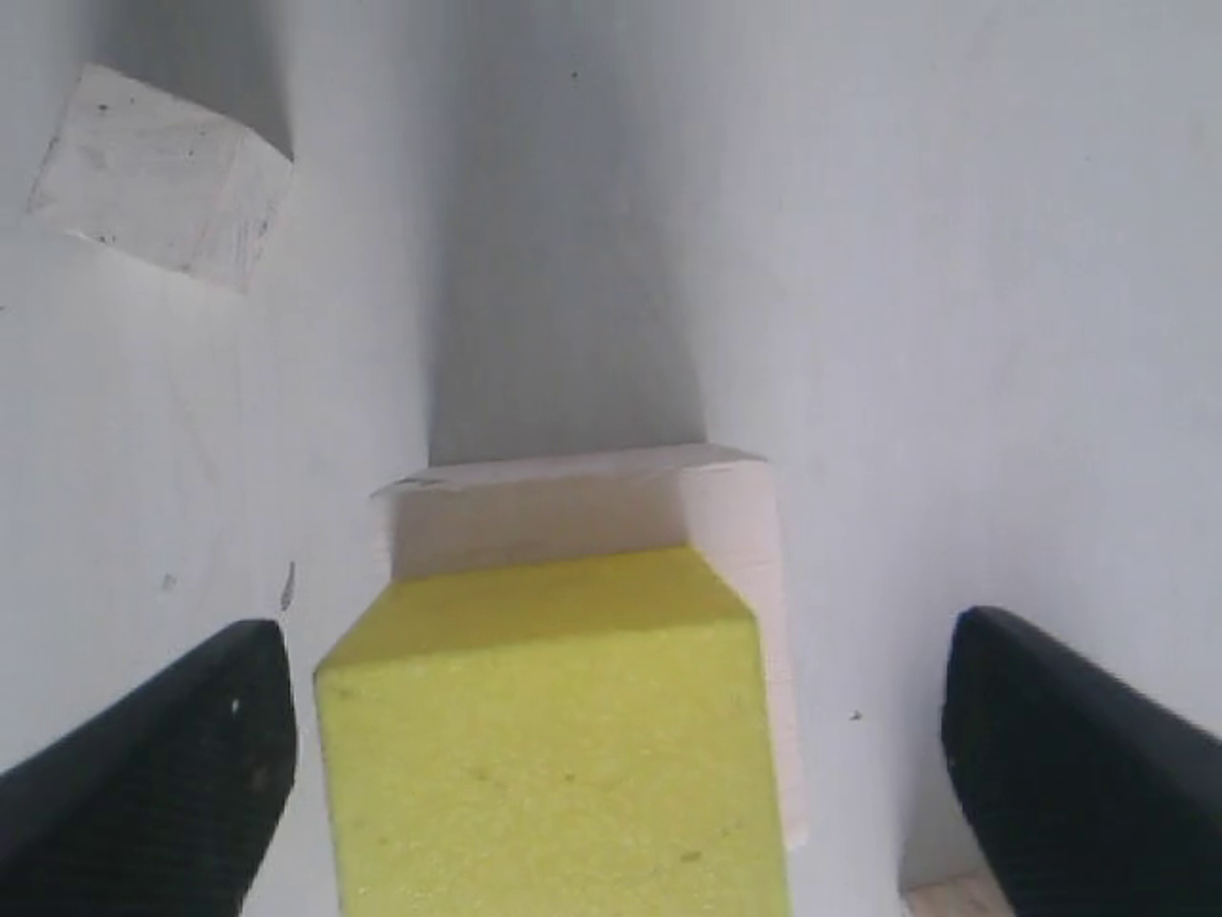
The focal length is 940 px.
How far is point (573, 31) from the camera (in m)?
0.27
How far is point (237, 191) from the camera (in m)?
0.23
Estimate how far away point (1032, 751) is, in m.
0.09
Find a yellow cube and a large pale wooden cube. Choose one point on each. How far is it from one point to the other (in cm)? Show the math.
Yellow cube: pixel (545, 734), depth ≈ 12.6 cm
Large pale wooden cube: pixel (155, 176), depth ≈ 22.4 cm
Gap across the image ≈ 14.0 cm
Depth gap = 22.4 − 12.6 = 9.8 cm
Total distance = √(gap across the image² + depth gap²) = √(14.0² + 9.8²) = 17.1 cm
